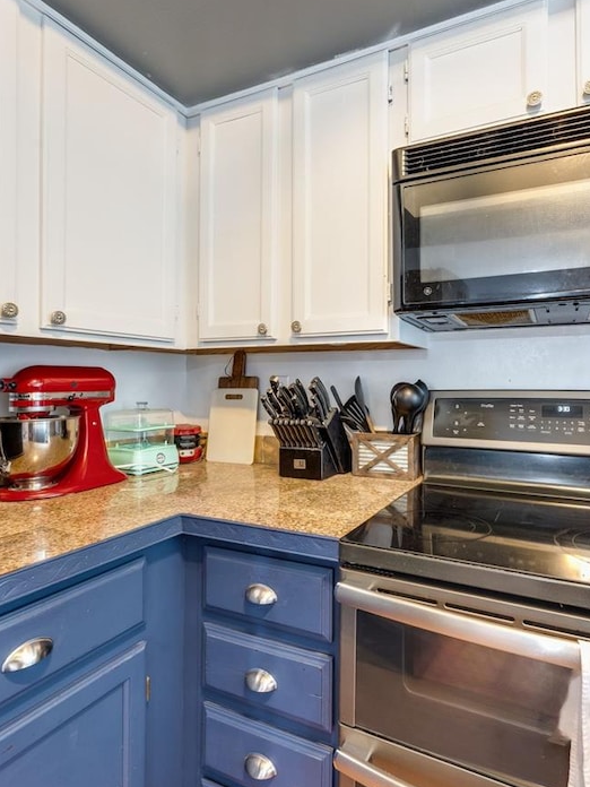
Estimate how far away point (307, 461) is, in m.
1.454
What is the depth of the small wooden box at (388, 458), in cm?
145.1
